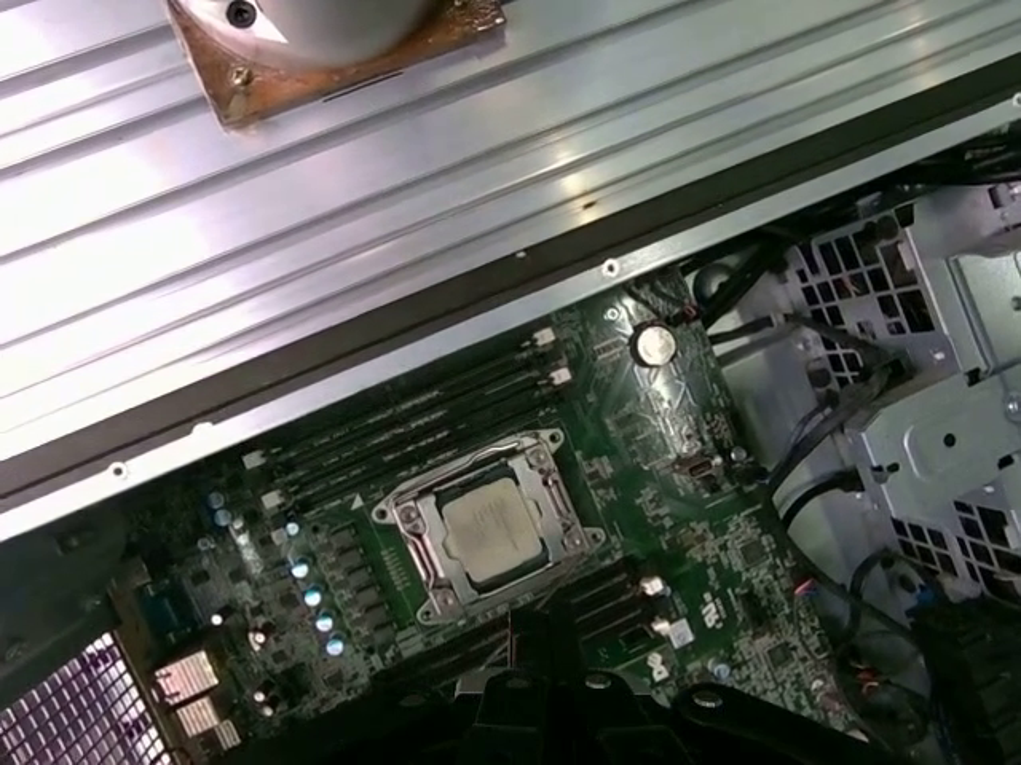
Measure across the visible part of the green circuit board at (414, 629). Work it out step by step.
Real span: about 27.8 cm
Opposite edges: (216, 707), (748, 500)
Apparent span = sqrt((748 - 216)^2 + (707 - 500)^2) = 571 px
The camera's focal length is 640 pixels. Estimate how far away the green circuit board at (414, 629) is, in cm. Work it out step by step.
Distance = focal length * real span / apparent span = 640 * 27.8 / 571 = 31.2 cm
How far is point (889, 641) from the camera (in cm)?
33.7
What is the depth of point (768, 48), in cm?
36.1
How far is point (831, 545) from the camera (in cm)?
35.6
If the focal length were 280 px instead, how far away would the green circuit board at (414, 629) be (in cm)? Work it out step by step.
Distance = focal length * real span / apparent span = 280 * 27.8 / 571 = 13.6 cm
